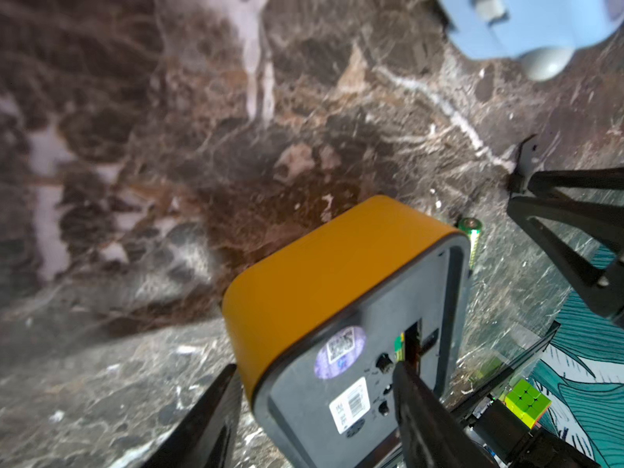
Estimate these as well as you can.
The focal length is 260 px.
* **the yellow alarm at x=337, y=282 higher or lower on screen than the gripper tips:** higher
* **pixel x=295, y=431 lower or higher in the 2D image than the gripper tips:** lower
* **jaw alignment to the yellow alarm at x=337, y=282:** 0.8 centimetres to the right; 3.1 centimetres up
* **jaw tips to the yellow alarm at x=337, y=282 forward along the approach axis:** 1.0 centimetres
